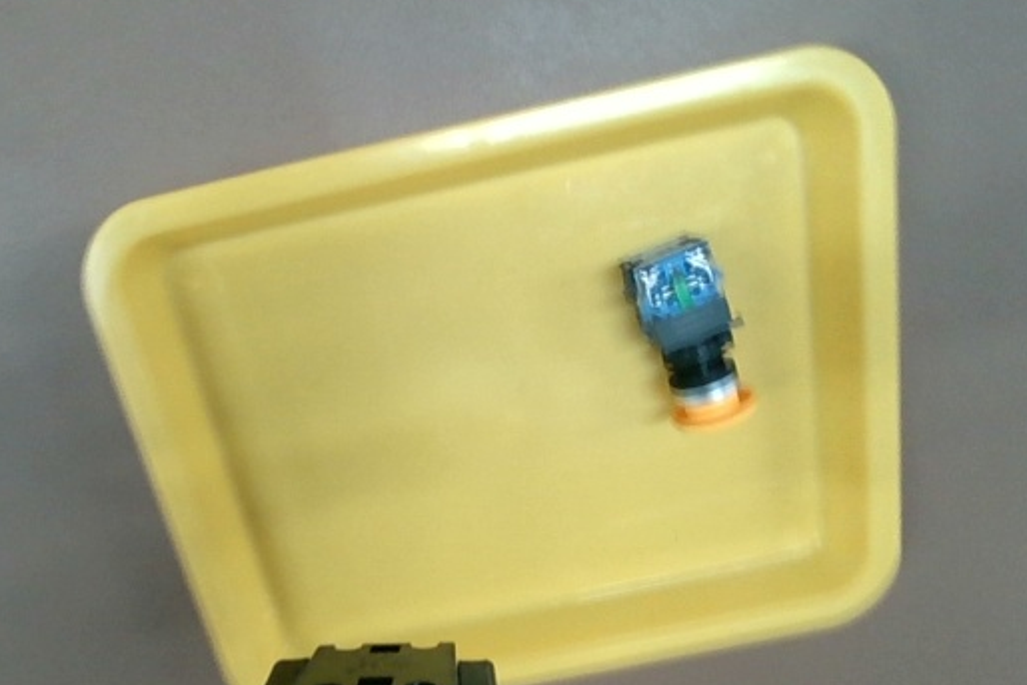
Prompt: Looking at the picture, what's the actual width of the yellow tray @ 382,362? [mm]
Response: 331 mm

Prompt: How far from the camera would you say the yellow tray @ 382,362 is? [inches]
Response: 14.0 in

